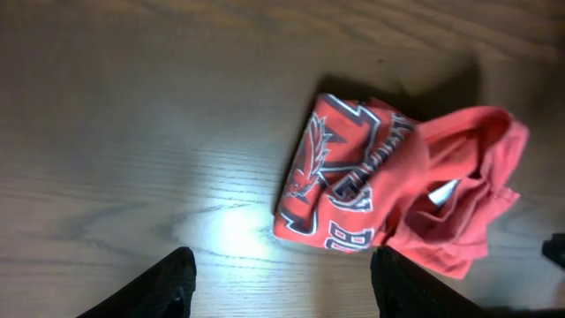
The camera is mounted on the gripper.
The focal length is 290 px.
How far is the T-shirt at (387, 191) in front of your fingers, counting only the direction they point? 14.9 centimetres
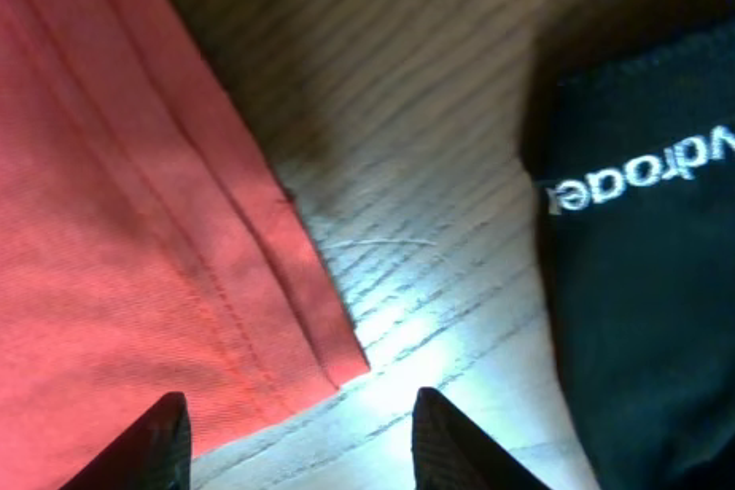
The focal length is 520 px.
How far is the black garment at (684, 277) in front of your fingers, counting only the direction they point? 3.2 centimetres
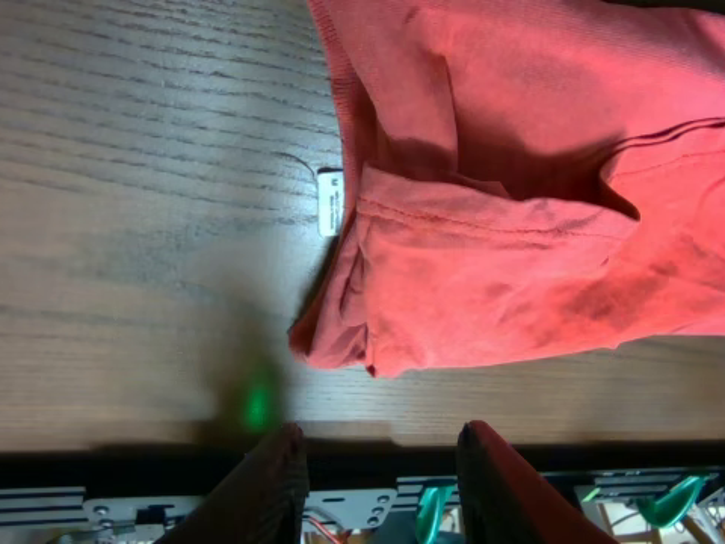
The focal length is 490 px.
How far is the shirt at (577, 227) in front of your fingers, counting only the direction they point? 9.6 centimetres
